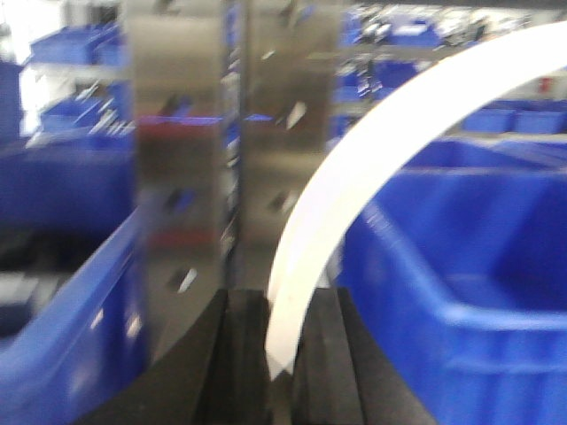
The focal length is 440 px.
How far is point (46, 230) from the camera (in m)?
0.665
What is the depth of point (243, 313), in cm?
10.1
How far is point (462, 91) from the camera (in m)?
0.093
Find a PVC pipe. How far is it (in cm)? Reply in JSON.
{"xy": [372, 150], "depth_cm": 9.7}
